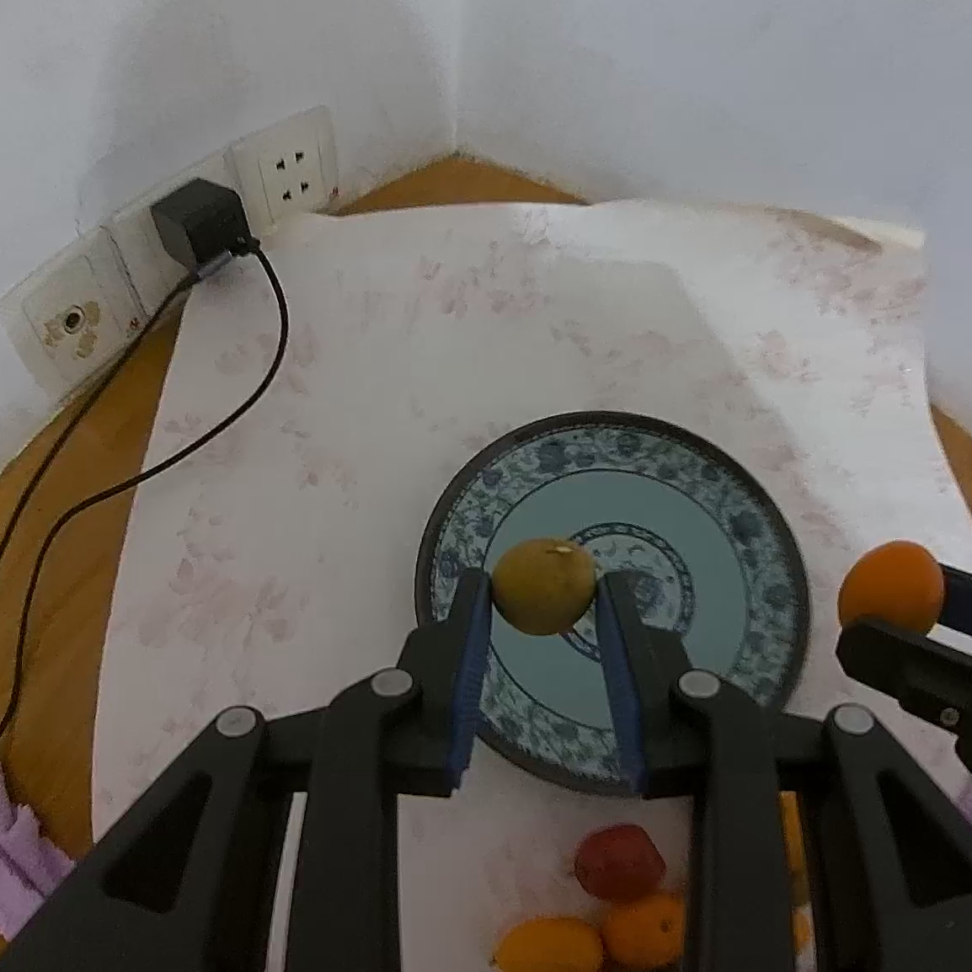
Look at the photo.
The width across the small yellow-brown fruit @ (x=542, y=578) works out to 2.4 cm.
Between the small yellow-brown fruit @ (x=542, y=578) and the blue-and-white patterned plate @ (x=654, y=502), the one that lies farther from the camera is the blue-and-white patterned plate.
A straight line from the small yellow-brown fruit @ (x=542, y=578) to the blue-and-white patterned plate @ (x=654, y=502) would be 14.5 cm long.
